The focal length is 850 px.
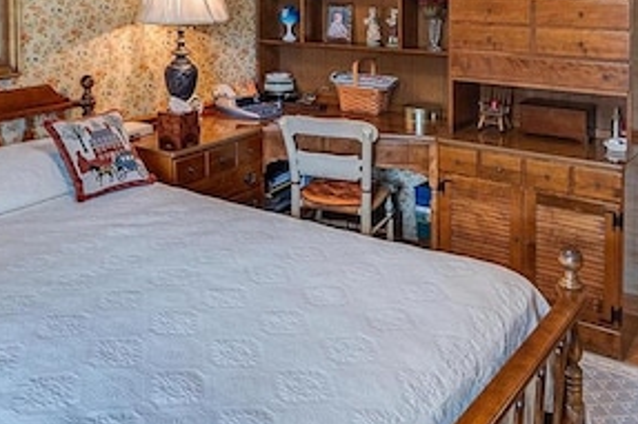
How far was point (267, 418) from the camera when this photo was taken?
5.75 feet

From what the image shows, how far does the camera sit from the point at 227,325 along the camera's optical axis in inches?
85.6

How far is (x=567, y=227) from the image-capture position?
12.6ft

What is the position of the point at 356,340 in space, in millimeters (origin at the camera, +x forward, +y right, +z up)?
(2114, 88, -315)

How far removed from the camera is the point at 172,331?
2127 mm

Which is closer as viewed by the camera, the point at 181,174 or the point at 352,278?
the point at 352,278

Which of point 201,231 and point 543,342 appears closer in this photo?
point 543,342

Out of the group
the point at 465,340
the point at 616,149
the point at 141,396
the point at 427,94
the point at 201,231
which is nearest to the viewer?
the point at 141,396

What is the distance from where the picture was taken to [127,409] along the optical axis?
5.78ft

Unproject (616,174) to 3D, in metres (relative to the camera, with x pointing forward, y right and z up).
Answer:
(3.66, 1.23, 0.16)

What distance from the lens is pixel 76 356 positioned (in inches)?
77.8

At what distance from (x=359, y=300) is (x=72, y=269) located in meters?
0.88

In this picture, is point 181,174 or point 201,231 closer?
point 201,231

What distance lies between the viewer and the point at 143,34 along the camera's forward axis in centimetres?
424

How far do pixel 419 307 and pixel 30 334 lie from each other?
3.35 feet

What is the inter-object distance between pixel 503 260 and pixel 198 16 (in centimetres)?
183

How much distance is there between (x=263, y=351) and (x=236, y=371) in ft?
0.39

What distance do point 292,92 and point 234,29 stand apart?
495mm

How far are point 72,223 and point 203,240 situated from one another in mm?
533

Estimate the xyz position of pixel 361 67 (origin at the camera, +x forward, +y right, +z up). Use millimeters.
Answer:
(4847, 233, 827)

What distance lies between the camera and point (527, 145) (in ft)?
13.0

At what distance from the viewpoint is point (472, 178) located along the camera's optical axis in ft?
13.3

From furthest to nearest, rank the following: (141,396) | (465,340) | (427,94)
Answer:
1. (427,94)
2. (465,340)
3. (141,396)
